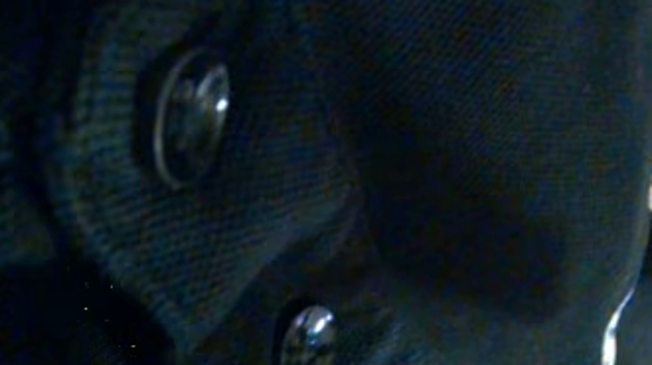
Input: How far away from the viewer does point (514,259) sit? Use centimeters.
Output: 9.4cm
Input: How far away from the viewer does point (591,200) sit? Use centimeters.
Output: 9.6cm
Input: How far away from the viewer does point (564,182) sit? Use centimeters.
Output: 9.3cm
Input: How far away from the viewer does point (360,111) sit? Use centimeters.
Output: 8.1cm
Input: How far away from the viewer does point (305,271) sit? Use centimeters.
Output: 7.8cm
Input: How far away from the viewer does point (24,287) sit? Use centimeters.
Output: 5.9cm
